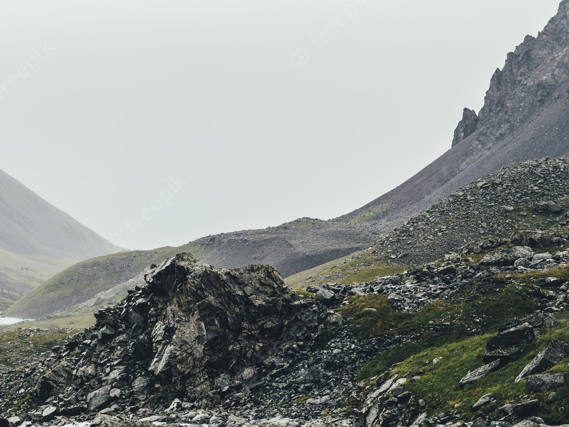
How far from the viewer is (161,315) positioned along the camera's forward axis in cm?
5568

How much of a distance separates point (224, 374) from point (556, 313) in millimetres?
25911

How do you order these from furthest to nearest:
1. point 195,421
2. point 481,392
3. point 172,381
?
point 172,381 > point 195,421 > point 481,392

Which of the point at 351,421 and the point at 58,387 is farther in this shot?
the point at 58,387

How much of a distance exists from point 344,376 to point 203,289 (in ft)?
49.9

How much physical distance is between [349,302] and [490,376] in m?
22.1

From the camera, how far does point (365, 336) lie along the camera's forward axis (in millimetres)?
51993

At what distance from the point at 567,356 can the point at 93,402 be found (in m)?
35.9

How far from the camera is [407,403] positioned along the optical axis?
38.2 meters

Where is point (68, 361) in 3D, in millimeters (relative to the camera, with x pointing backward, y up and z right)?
(-57402, -15043, -21964)

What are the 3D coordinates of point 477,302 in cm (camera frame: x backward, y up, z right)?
(-5291, -771, 1614)

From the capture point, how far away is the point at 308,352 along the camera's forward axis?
2036 inches

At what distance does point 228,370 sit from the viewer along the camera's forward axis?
167 ft

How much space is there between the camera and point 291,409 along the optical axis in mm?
43650

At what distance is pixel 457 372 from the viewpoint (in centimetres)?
3989

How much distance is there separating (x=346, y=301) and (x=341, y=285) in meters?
4.78

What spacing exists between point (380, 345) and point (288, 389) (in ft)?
28.7

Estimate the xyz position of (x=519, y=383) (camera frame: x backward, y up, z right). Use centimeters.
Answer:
(-3431, -942, 1272)

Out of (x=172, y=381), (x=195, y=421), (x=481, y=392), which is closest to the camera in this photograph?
(x=481, y=392)

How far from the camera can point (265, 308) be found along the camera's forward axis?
5511cm

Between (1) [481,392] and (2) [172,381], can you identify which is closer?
(1) [481,392]

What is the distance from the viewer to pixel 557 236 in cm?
7702

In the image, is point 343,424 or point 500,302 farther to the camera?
point 500,302
